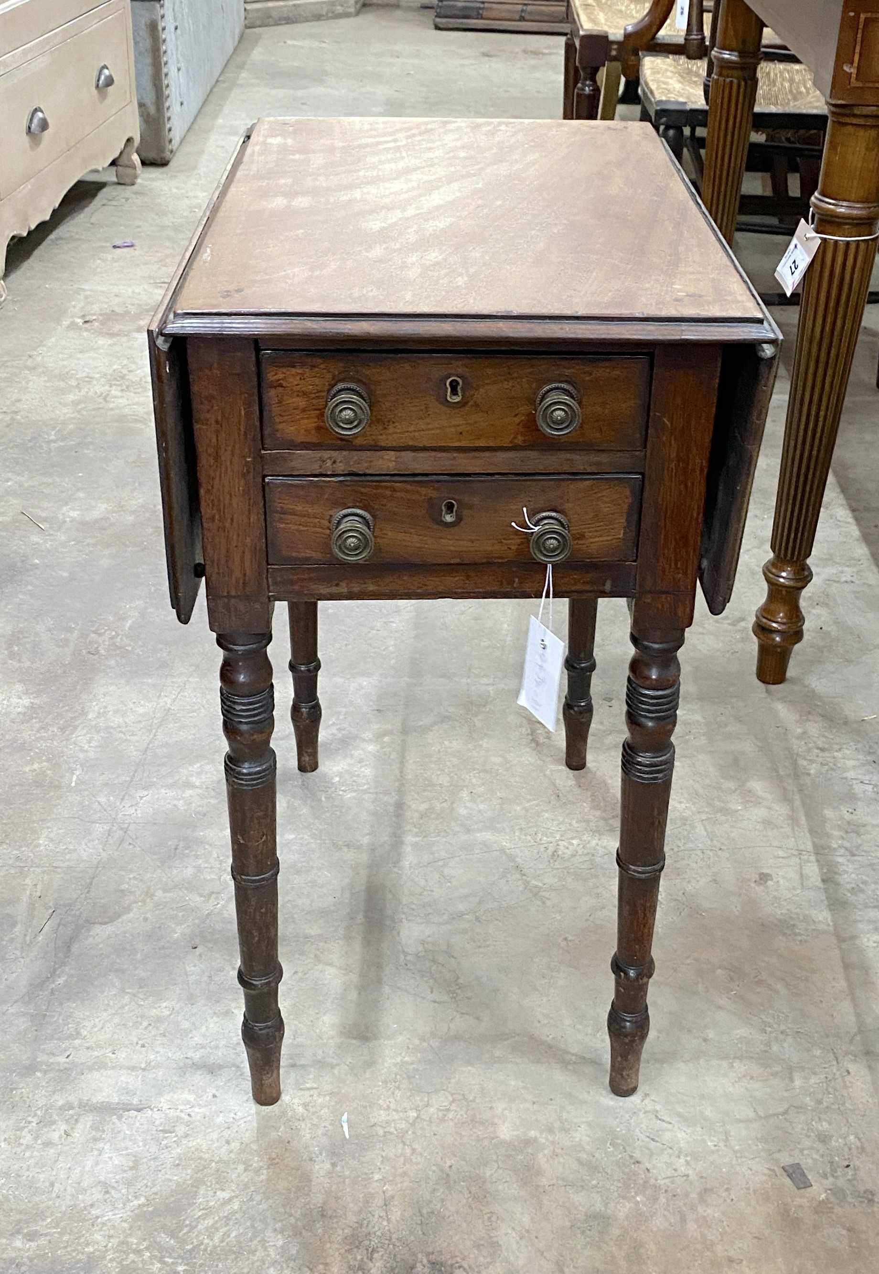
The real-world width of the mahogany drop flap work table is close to 0.48 m.
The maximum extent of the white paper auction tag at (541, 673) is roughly 0.10 m.
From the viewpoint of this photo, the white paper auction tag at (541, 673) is 1.75 m away.
